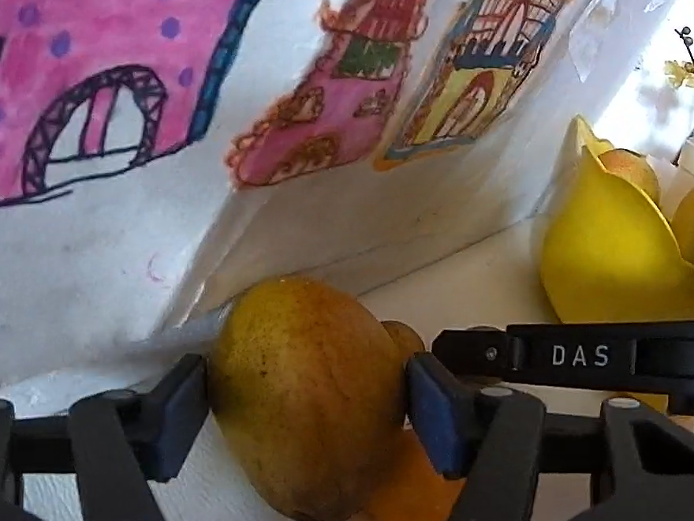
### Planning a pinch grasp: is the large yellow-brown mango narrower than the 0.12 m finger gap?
Yep.

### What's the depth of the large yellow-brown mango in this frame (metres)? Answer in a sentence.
The large yellow-brown mango is at a depth of 0.124 m.

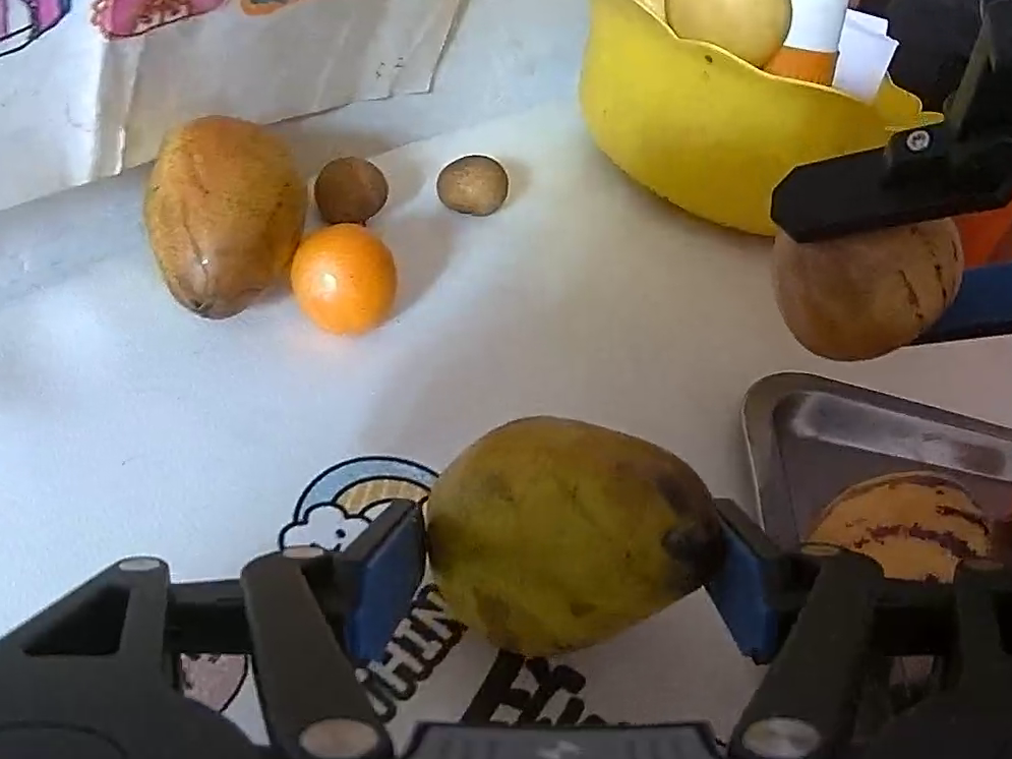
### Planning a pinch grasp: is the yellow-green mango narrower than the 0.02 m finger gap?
Nope.

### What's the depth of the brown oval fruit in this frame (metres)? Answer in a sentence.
The brown oval fruit is at a depth of 0.200 m.

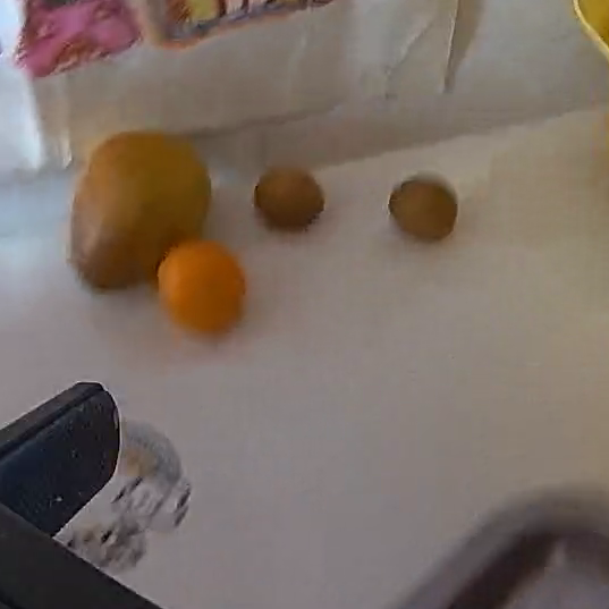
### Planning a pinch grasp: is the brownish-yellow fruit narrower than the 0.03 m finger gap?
Nope.

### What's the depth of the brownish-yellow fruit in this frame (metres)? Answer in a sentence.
The brownish-yellow fruit is at a depth of 0.314 m.

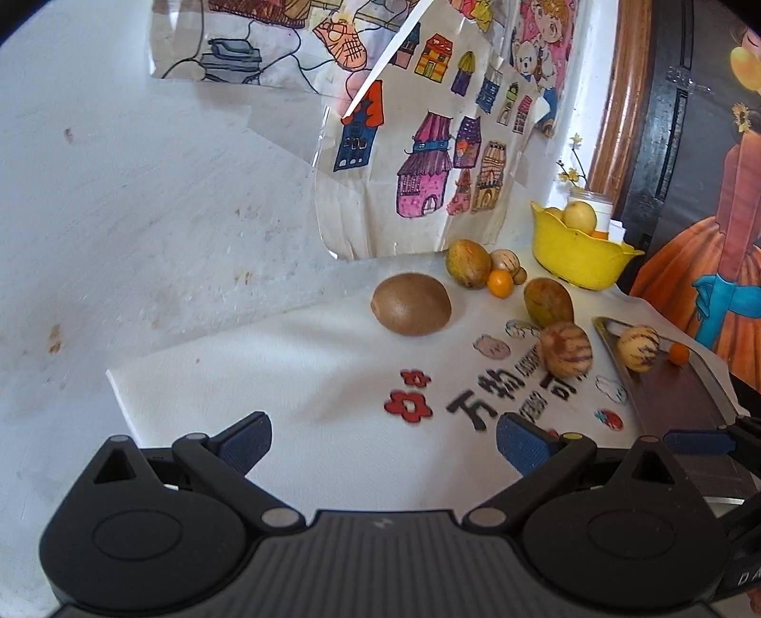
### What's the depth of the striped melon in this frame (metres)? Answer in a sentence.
The striped melon is at a depth of 0.265 m.

